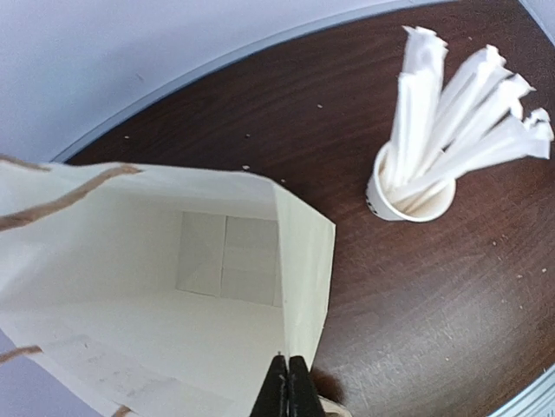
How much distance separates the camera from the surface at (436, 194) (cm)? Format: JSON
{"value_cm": 27.5}
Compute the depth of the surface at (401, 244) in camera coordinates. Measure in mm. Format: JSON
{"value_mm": 369}
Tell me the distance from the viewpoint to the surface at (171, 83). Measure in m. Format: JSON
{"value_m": 0.424}
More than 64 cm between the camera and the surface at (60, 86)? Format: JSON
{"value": false}
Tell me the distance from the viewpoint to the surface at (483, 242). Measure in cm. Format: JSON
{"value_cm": 35.9}
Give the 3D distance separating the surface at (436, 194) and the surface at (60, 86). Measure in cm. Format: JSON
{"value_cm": 51.5}
